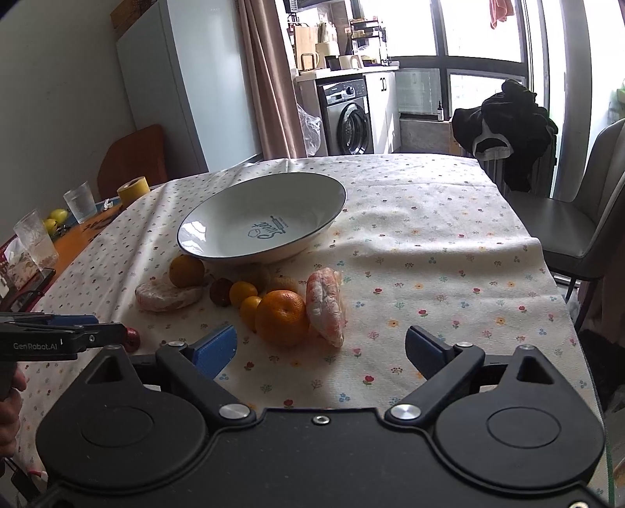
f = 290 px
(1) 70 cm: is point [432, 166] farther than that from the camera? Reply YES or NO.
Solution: NO
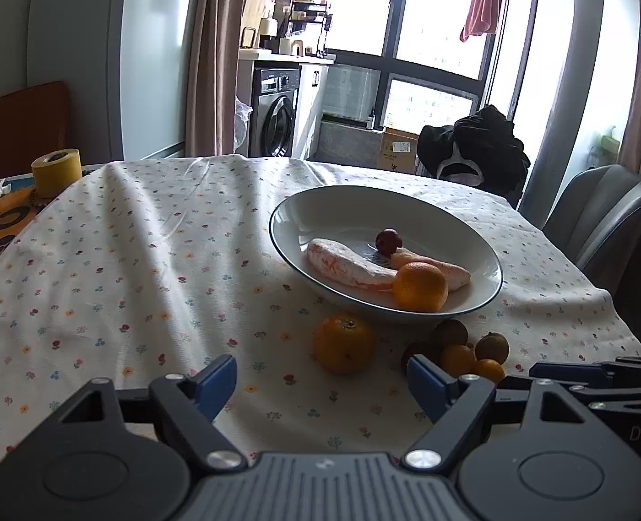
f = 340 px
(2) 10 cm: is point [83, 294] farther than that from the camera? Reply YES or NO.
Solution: YES
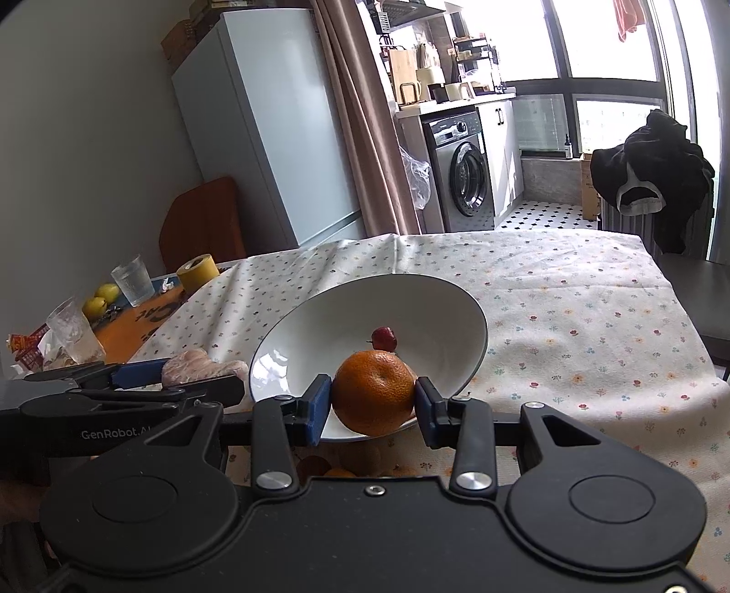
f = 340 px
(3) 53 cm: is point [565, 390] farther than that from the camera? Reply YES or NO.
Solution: NO
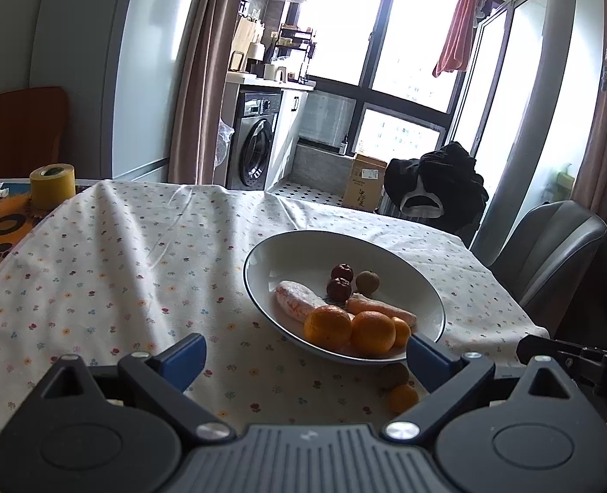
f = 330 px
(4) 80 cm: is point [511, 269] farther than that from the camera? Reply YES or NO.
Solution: YES
